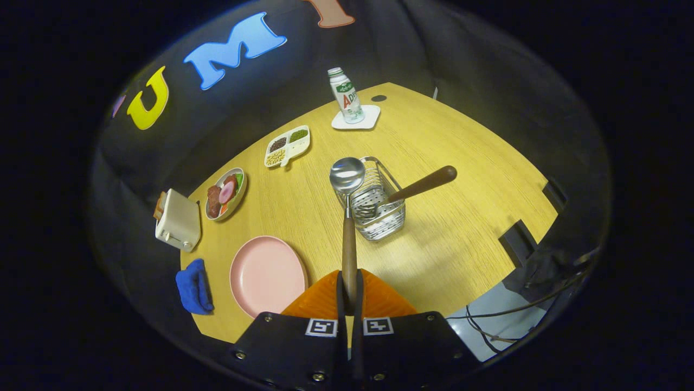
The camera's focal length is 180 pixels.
Input: How far away from the viewer does the spoon near (x=348, y=218) sit? In cm, please.
Output: 17.6cm
Input: For this image, determine the depth of the pink plate near (x=267, y=274). In cm, please.
Output: 29.7cm
Input: Give me the range from the camera to the surface at (x=424, y=93). In cm, please.
Output: 61.6cm
Input: Estimate depth: the fork near (x=404, y=193). In cm, please.
Output: 16.8cm
